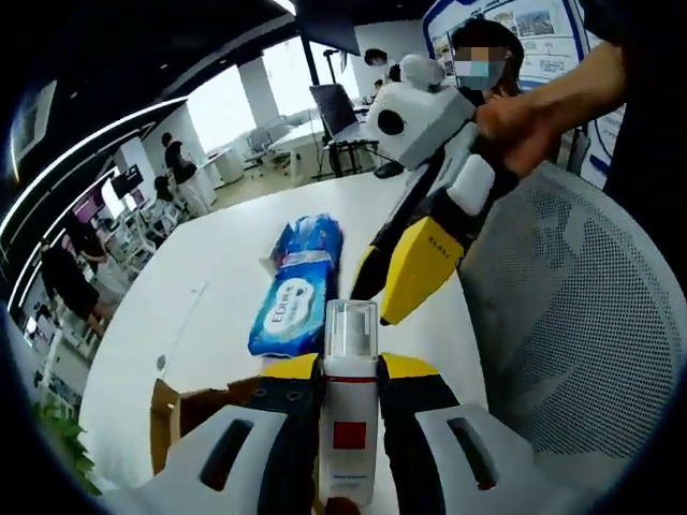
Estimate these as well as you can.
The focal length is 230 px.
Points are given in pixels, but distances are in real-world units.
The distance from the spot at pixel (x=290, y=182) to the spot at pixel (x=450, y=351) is 342.9 cm.
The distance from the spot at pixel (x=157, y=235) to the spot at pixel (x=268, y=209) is 279.5 cm.
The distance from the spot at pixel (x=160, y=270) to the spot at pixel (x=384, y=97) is 91.4 cm.
